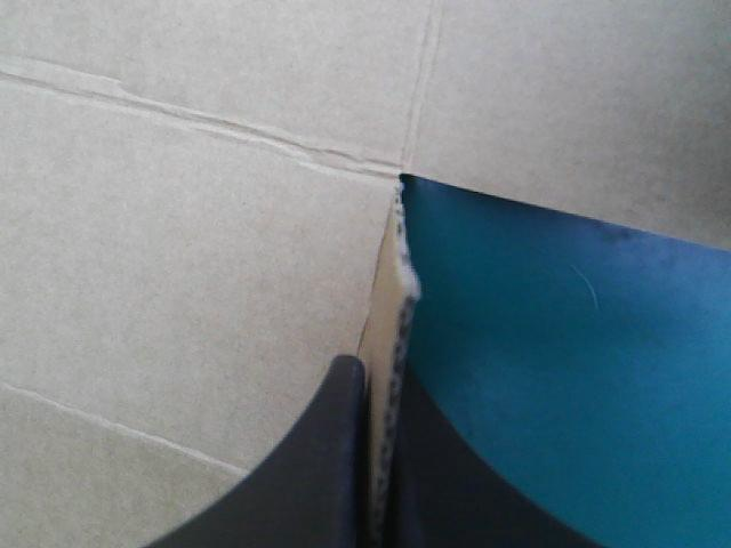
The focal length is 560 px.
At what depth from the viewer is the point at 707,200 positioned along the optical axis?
5.29 inches

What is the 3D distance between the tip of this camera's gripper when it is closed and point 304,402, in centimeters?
5.7

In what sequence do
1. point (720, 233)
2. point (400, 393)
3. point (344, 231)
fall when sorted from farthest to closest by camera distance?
point (344, 231), point (720, 233), point (400, 393)

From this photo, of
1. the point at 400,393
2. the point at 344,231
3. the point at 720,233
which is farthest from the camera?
the point at 344,231

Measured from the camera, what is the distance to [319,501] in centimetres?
6.8

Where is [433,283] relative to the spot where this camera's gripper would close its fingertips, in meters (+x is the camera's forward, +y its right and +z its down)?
(0.033, 0.018, -0.022)

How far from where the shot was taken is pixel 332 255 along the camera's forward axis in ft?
0.534

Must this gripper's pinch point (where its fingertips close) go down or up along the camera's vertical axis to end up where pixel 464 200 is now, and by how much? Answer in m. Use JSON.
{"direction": "up", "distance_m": 0.045}

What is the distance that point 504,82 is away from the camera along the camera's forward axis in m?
0.141

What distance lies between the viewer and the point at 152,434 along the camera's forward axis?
0.187 m

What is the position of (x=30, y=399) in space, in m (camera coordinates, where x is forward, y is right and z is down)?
(0.201, -0.118, 0.054)

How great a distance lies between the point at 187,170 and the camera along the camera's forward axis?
0.558ft

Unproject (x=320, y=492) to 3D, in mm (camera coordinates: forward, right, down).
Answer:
(71, -5, 30)

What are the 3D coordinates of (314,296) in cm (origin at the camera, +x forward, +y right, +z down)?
(16.7, -1.5, 1.4)

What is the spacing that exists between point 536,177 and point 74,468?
7.11 inches

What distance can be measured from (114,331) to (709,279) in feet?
0.567

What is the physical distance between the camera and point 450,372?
160 millimetres

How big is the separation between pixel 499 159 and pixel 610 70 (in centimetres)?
3.2

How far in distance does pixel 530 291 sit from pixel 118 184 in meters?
0.128

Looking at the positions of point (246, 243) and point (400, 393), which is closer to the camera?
point (400, 393)

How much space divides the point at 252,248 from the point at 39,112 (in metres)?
0.082

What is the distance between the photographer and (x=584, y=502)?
15.7 cm

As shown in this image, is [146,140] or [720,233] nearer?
[720,233]

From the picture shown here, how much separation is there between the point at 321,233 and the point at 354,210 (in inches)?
0.48

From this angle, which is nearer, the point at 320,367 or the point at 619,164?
the point at 619,164

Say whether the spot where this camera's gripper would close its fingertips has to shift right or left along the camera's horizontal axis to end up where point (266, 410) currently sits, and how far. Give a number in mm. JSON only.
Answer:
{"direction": "left", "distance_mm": 32}

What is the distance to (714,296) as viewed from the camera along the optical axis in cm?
13.8
